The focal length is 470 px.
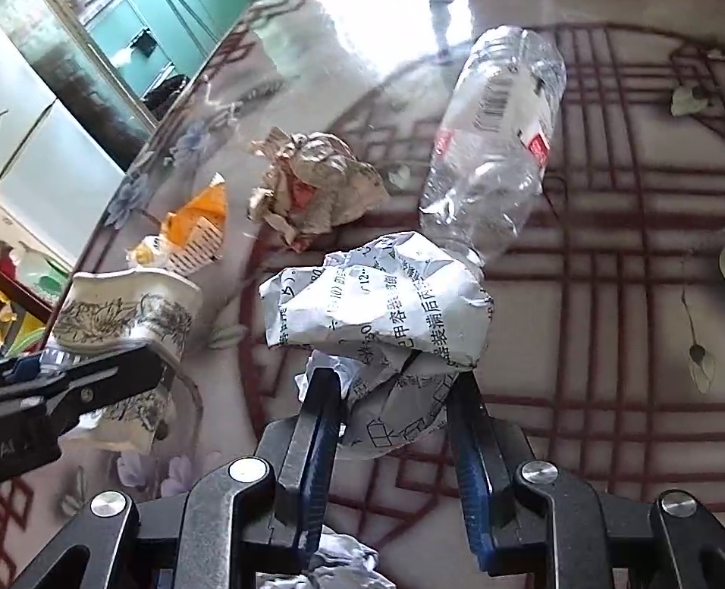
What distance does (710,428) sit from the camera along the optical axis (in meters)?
0.157

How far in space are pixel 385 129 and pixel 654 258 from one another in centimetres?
20.9

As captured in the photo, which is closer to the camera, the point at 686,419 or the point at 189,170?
the point at 686,419

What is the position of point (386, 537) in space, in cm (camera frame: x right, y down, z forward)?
(0.9, 11.0, 19.1)

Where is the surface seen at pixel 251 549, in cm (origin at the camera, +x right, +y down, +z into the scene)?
(-1.9, 4.4, 7.0)

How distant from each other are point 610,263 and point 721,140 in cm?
12.6

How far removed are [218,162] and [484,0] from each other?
0.302m

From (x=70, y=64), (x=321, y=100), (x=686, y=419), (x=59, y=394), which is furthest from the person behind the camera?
(x=70, y=64)

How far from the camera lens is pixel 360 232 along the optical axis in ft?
0.935

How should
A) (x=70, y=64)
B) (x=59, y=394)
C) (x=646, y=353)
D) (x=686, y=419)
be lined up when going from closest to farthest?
1. (x=59, y=394)
2. (x=686, y=419)
3. (x=646, y=353)
4. (x=70, y=64)

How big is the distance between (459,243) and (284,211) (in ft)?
0.343

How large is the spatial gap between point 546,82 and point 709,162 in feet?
0.372

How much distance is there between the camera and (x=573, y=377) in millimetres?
195

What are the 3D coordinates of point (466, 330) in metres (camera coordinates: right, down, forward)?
(0.023, 0.008, 0.102)

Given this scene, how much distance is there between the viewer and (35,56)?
56.26 inches

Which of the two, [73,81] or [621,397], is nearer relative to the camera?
[621,397]

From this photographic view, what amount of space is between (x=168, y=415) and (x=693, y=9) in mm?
530

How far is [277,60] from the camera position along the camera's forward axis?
45.7 centimetres

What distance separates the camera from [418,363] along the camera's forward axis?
0.100 meters

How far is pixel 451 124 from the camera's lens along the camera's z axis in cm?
23.2

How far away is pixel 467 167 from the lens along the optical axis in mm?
219

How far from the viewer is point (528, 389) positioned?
0.201 metres

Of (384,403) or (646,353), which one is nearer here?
(384,403)
